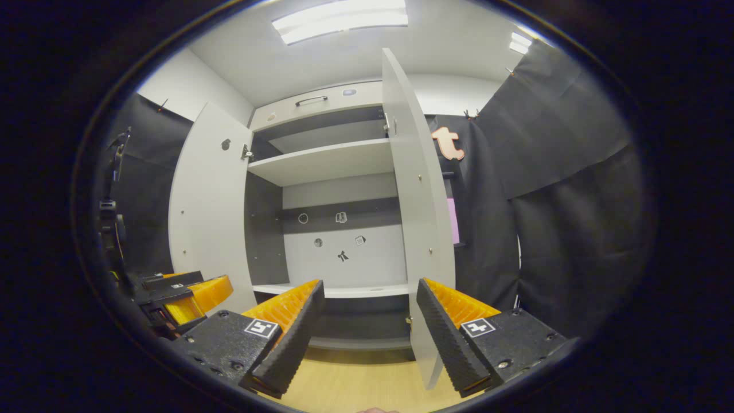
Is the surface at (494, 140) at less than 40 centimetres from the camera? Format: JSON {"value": false}
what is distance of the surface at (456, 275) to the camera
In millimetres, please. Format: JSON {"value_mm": 817}
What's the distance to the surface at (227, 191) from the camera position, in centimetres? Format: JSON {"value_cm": 38.0}
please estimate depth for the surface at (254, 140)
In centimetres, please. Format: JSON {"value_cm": 49.9}
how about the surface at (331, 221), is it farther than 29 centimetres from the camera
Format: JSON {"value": true}
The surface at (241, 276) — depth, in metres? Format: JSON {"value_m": 0.386}
